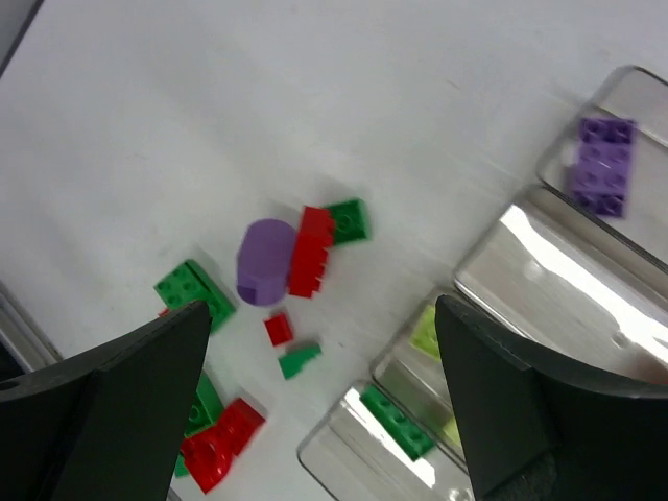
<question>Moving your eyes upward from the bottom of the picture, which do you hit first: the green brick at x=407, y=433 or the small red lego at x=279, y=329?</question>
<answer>the green brick</answer>
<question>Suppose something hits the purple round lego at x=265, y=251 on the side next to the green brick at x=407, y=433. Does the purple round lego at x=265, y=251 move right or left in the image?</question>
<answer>left</answer>
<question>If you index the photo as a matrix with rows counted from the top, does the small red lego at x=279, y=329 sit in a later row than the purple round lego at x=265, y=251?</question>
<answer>yes</answer>
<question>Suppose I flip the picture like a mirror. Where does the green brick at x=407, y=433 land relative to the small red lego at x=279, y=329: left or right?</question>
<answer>left</answer>
